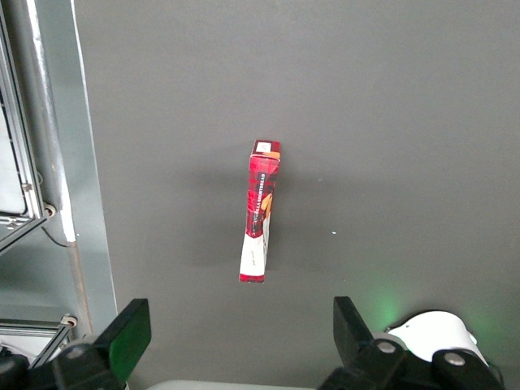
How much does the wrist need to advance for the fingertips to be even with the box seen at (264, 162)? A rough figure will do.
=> approximately 28 cm
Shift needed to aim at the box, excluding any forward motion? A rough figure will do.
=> 2 cm to the right / 6 cm up
